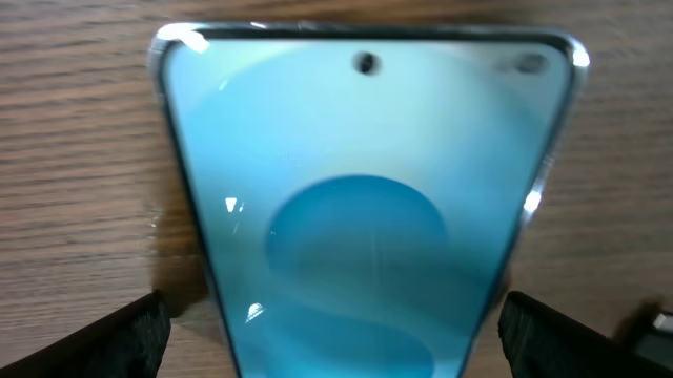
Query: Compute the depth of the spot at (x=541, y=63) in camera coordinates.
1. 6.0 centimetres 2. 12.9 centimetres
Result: 1
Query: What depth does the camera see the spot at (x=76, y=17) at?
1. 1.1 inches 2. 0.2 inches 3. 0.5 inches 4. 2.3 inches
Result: 4
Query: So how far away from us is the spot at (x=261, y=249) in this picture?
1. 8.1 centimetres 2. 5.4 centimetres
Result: 1
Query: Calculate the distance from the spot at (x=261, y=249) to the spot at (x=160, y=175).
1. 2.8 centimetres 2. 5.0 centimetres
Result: 1
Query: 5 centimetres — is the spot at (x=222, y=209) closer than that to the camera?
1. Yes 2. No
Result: 2
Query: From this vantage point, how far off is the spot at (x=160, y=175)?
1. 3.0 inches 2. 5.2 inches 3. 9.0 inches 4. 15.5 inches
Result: 1
